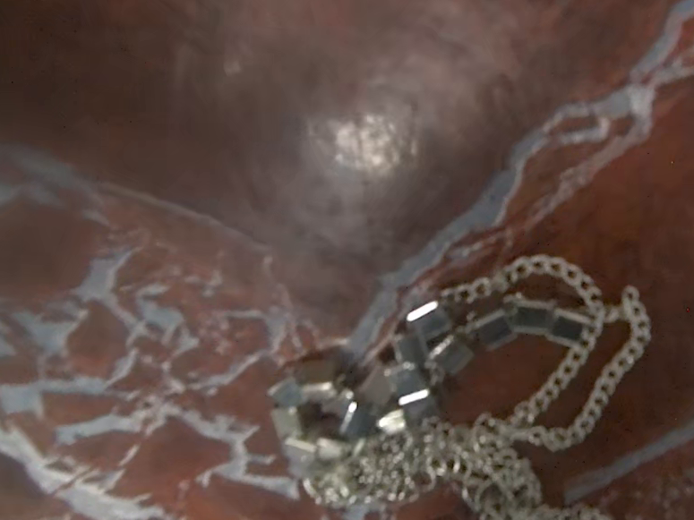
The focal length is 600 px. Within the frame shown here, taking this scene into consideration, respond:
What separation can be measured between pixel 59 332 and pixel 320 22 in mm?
58

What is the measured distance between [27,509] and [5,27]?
7.5 centimetres

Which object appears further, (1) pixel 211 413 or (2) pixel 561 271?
(1) pixel 211 413

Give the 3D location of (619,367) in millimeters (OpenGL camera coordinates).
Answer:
(36, -14, -75)

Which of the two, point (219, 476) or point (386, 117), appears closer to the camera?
point (386, 117)

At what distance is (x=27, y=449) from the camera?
0.11 m

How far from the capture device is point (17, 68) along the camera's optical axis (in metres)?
0.08

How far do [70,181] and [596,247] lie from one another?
0.07 m

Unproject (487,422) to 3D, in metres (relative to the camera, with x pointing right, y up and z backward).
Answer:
(0.020, -0.022, -0.085)

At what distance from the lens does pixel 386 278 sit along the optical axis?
0.08m

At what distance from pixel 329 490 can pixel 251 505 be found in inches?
0.54

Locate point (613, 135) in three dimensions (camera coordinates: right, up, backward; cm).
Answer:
(3.0, 1.3, -6.2)

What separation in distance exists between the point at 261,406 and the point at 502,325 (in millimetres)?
38

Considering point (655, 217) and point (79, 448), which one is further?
point (79, 448)

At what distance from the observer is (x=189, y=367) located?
0.10 metres

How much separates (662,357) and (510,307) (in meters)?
0.02

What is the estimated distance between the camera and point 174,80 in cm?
7.7

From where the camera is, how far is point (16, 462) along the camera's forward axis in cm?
11.5

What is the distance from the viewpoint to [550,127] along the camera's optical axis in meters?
0.06

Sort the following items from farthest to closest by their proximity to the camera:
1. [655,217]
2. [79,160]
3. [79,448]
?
[79,448]
[79,160]
[655,217]

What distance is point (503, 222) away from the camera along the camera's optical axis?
0.07 meters

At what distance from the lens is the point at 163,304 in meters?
0.09

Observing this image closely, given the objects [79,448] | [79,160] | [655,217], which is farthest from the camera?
[79,448]
